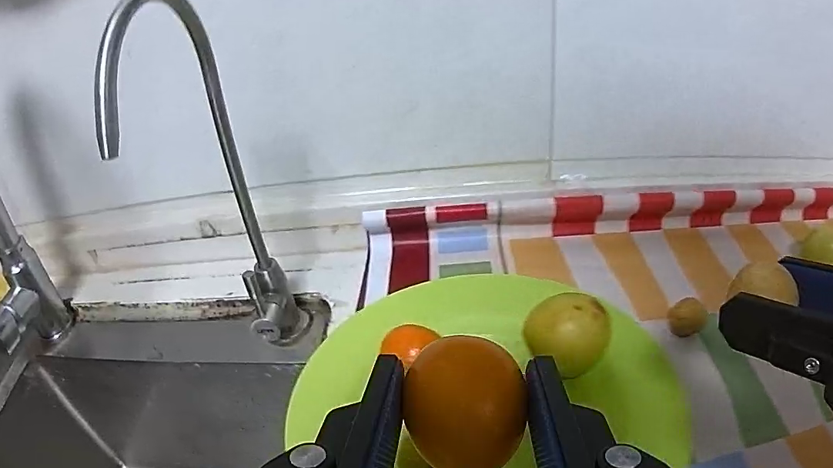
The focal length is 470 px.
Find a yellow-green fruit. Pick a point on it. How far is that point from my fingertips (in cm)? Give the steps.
Where the fingertips would meet: at (463, 371), depth ≈ 13.1 cm
Yellow-green fruit: at (566, 332), depth ≈ 24.9 cm
Forward = object depth - fingertip depth = 24.9 - 13.1 = 11.8 cm
Right of the fingertips ≈ 5.5 cm
Down from the fingertips ≈ 1.1 cm
Distance = sqrt(forward^2 + right^2 + down^2) = sqrt(11.8^2 + 5.5^2 + 1.1^2) = 13.1 cm
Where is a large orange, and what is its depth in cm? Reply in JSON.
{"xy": [464, 405], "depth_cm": 10.4}
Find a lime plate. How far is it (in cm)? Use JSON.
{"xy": [632, 417], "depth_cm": 23.7}
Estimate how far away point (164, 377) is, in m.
0.31
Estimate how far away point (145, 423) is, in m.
0.27
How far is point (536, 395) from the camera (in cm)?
10.4
